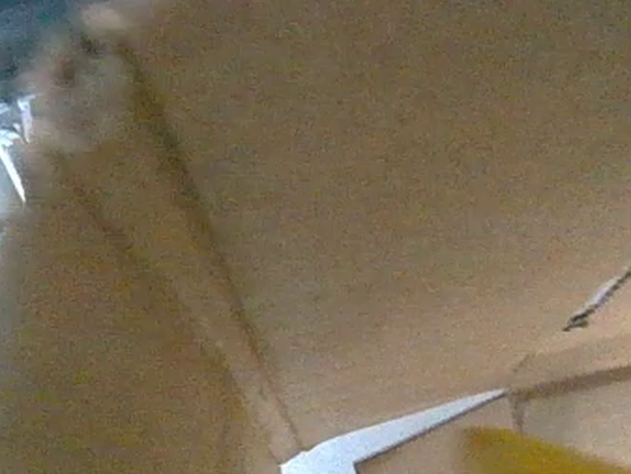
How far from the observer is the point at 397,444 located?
0.209 metres

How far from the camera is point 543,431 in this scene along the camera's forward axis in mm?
203

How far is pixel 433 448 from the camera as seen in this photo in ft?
0.682

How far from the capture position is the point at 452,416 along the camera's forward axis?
0.208m

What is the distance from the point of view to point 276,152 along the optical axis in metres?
0.058
